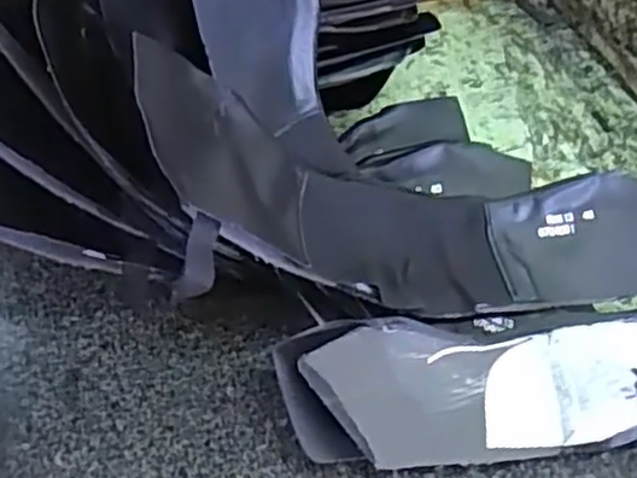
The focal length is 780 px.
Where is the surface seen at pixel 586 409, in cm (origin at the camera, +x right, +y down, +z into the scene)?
(13.1, 8.3, 37.6)

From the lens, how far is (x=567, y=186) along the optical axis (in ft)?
1.43

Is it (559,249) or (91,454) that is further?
(559,249)

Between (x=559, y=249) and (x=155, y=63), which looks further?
(x=559, y=249)

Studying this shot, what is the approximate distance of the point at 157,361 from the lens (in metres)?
0.40

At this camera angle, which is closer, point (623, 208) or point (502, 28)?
point (623, 208)

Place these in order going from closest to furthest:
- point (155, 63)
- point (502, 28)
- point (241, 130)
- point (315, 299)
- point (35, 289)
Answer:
point (155, 63) < point (241, 130) < point (315, 299) < point (35, 289) < point (502, 28)

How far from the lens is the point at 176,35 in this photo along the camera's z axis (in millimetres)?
329

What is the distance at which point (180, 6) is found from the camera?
327mm

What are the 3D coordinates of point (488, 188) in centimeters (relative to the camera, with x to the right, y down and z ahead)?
(9.9, -2.9, 45.2)

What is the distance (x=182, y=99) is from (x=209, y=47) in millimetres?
36

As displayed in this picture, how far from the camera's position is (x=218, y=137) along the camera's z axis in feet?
1.08

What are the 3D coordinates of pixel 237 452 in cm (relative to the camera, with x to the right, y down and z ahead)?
(-3.9, 10.2, 37.3)

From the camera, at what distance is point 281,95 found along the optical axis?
373 millimetres

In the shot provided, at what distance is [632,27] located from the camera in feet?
2.07

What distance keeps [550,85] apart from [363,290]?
35.3 cm

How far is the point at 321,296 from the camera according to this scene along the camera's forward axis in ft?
1.25

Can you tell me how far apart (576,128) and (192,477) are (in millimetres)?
404

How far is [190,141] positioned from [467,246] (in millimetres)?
175

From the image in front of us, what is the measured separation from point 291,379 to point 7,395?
0.465 ft

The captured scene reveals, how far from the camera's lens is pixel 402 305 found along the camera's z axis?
0.38 meters

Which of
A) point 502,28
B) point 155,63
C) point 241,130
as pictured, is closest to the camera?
point 155,63

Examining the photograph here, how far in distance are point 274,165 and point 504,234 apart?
0.485ft
